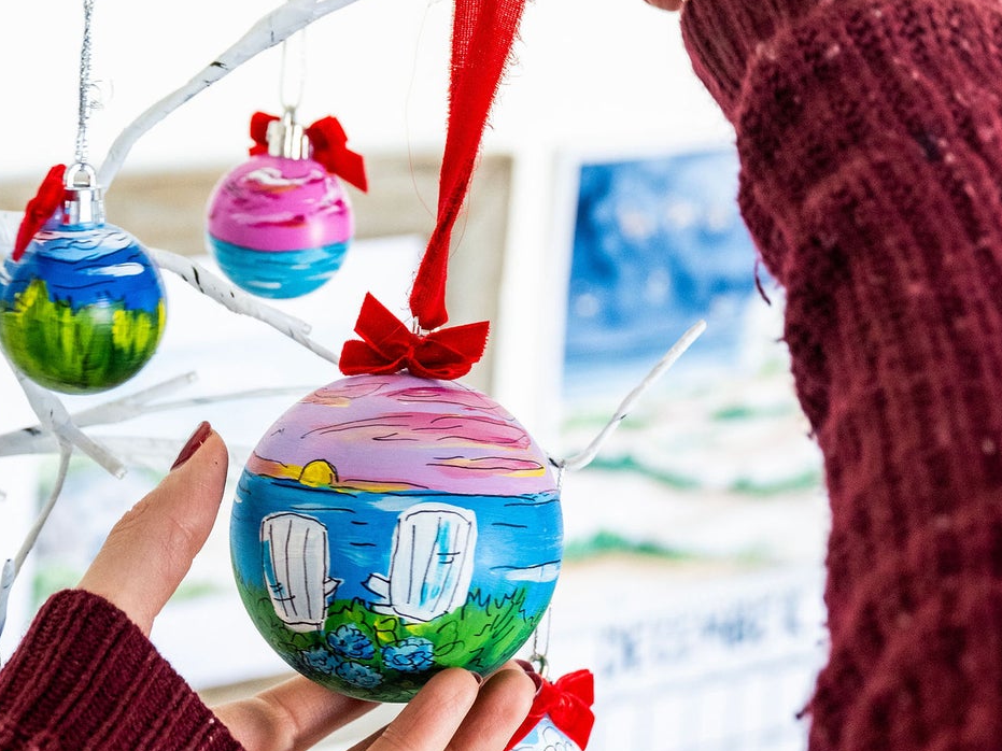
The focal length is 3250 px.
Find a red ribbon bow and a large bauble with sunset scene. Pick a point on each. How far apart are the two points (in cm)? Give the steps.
Red ribbon bow: at (470, 52), depth ≈ 81.4 cm
Large bauble with sunset scene: at (395, 535), depth ≈ 78.5 cm
Offset in the image plane ≈ 12.1 cm
Depth offset = 81.4 - 78.5 = 2.9 cm
Straight-line distance = √(offset in the image plane² + depth offset²) = √(12.1² + 2.9²) = 12.4 cm
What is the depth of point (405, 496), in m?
0.788
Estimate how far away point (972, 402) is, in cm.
62.2
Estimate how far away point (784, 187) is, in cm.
67.6
